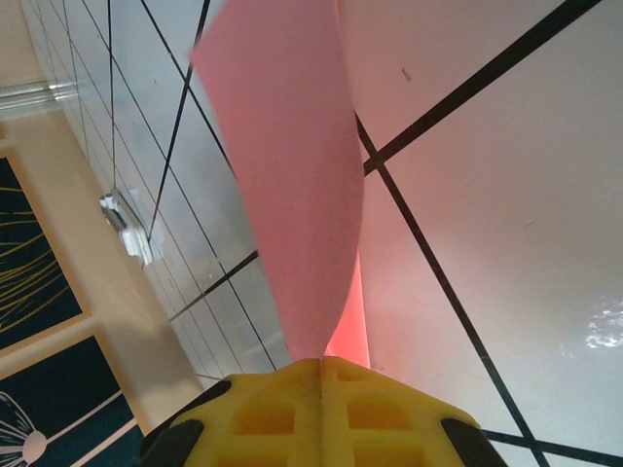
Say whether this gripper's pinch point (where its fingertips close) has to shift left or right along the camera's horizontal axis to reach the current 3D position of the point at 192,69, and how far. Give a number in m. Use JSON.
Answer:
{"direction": "left", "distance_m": 0.064}

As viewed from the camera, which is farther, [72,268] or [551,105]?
[72,268]

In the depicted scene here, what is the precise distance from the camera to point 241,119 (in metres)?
0.175

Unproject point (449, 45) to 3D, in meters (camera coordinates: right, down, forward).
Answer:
(0.032, -0.045, 0.089)

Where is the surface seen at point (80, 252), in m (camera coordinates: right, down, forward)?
(-0.412, 0.026, 0.680)

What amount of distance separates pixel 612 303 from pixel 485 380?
52 mm

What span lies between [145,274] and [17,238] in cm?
21.4

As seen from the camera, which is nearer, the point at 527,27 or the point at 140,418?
the point at 527,27

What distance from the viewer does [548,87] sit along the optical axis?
7.6 centimetres

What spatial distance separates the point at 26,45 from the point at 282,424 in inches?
31.17

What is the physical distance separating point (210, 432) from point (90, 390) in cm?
70.7

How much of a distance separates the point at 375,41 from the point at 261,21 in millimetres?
54

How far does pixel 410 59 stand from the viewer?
9.8 centimetres

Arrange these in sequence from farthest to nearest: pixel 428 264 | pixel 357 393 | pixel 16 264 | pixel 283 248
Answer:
pixel 16 264, pixel 283 248, pixel 428 264, pixel 357 393

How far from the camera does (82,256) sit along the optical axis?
68.0cm

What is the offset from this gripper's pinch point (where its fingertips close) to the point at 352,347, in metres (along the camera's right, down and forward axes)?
(0.017, 0.015, 0.079)

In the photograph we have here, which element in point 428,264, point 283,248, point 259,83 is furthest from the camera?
point 283,248

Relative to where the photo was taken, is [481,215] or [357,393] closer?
[357,393]

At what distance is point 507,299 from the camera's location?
0.104 meters

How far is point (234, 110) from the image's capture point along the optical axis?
0.584 feet

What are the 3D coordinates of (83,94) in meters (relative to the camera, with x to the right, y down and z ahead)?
(-0.273, -0.171, 0.456)

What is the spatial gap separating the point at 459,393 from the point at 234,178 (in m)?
0.151

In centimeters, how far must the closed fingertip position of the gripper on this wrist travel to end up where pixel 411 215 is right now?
5.7

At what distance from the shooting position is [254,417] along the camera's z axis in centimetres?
7.1

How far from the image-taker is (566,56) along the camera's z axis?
2.84 inches

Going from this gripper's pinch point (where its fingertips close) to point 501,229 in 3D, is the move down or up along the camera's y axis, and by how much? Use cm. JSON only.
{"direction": "up", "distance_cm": 3.7}

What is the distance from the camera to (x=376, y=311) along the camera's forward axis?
0.156m
